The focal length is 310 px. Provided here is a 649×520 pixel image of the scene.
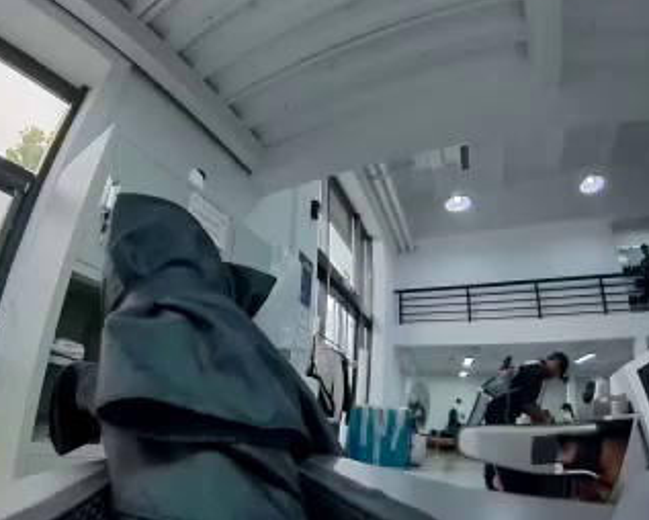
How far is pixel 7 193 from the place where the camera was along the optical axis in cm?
84.8

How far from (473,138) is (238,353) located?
2209 mm

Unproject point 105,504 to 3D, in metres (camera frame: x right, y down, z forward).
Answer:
(-0.061, 0.075, 0.059)

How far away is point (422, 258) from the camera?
718.1 centimetres

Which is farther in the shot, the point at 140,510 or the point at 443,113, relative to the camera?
the point at 443,113

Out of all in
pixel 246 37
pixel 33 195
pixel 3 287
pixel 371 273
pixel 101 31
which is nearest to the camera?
pixel 3 287

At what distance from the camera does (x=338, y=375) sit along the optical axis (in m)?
2.656

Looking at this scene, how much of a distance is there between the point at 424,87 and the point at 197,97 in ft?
4.310

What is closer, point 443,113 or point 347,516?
point 347,516

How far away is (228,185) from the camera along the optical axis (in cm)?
200.9

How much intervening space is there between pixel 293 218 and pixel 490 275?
208.95 inches

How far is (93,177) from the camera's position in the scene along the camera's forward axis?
0.642 m

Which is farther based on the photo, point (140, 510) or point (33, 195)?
point (33, 195)

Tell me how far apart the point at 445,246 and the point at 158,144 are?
666.4cm

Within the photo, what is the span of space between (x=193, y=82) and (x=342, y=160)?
40.74 inches

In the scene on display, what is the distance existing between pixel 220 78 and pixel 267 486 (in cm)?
214.6

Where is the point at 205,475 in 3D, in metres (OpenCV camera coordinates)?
(-0.030, 0.062, 0.070)

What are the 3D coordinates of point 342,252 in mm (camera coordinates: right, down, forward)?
(280, -109, 4908)

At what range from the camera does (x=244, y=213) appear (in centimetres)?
214.4

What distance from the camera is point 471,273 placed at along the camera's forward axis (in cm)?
674.3

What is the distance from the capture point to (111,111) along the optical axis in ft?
3.891

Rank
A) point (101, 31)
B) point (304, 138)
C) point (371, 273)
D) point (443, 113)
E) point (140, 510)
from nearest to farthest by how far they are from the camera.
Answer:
1. point (140, 510)
2. point (101, 31)
3. point (443, 113)
4. point (304, 138)
5. point (371, 273)

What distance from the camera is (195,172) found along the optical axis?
108.0cm
